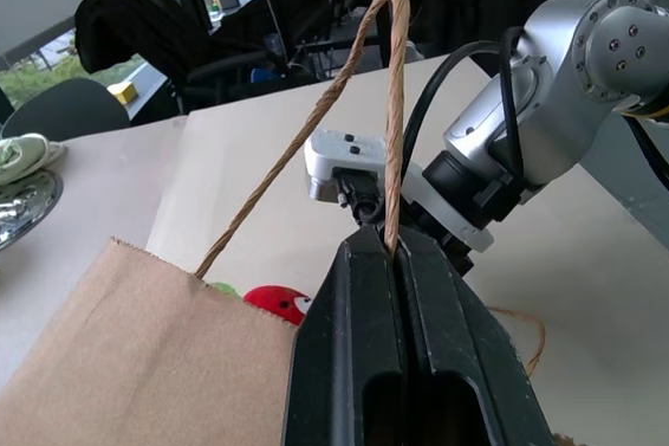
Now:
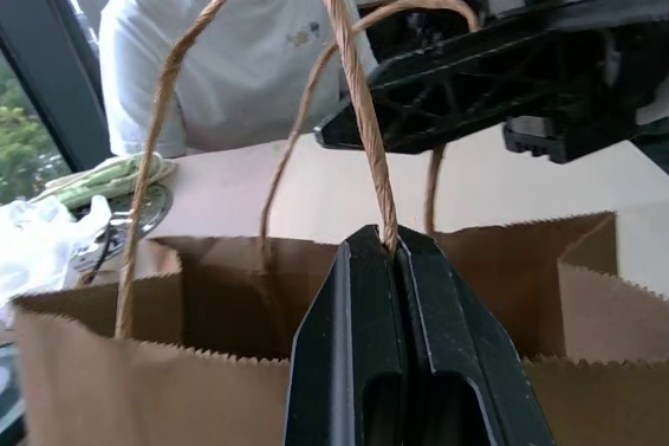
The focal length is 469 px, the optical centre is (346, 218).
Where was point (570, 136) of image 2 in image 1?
moved
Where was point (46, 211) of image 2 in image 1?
out of view
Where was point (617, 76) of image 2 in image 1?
moved
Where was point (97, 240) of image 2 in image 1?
out of view
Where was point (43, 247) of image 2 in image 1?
out of view
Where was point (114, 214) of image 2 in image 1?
out of view
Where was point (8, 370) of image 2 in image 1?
out of view
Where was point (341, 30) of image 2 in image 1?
moved
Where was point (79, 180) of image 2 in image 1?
out of view
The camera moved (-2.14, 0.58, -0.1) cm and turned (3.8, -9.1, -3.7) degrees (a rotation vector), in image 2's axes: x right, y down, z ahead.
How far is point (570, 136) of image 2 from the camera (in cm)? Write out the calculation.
In image 1: it moved, so can't triangulate
Estimated depth ≈ 15.2 cm
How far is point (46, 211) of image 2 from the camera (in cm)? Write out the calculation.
In image 1: out of view, so can't triangulate
Estimated depth ≈ 52.0 cm
